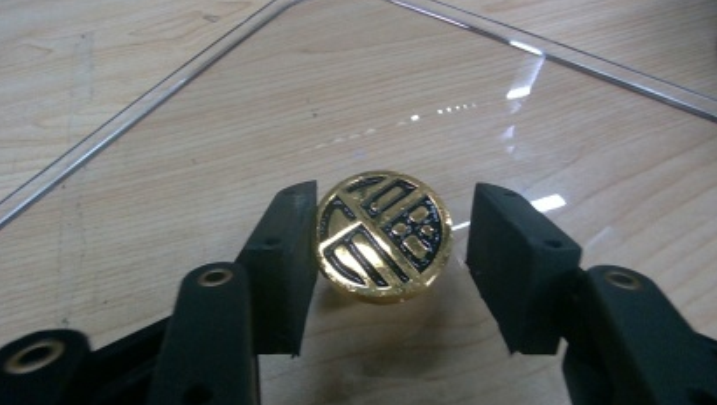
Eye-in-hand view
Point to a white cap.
White cap not visible.

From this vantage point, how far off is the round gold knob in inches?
3.4

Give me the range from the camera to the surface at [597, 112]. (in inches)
5.7

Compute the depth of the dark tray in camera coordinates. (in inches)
Not in this picture.

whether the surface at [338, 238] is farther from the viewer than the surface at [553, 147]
No.

